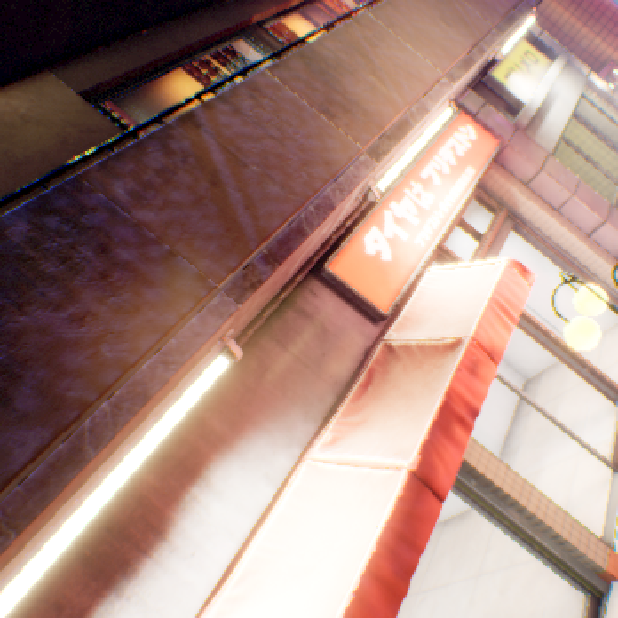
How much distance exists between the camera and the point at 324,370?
4.72 metres

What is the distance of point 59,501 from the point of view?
8.80ft

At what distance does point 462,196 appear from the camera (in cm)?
670

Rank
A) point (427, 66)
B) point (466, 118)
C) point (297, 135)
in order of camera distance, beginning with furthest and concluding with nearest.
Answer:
1. point (466, 118)
2. point (427, 66)
3. point (297, 135)

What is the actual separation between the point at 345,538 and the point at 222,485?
36.1 inches

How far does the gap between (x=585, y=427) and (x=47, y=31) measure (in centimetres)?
770

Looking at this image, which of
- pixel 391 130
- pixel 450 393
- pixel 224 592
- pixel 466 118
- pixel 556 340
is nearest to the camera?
pixel 224 592

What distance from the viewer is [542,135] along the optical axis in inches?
320

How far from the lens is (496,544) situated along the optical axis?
755 centimetres

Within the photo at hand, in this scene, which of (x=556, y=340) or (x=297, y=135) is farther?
(x=556, y=340)

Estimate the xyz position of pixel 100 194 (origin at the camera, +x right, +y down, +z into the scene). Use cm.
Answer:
(-120, -67, 342)

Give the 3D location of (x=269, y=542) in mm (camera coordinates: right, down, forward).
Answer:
(-238, 1494, 3717)

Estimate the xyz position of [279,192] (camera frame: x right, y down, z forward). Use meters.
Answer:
(-0.19, -0.82, 4.02)

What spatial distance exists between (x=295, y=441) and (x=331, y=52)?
353cm

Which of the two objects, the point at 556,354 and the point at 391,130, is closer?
the point at 391,130

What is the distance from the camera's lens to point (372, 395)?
4.57 m

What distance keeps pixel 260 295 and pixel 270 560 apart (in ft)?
5.52

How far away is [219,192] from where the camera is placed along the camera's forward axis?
379cm

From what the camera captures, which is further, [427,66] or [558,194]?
[558,194]

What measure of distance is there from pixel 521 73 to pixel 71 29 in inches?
270

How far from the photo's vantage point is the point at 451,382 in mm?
4140

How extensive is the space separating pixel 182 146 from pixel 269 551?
2703mm

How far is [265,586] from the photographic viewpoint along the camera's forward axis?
3.50 metres
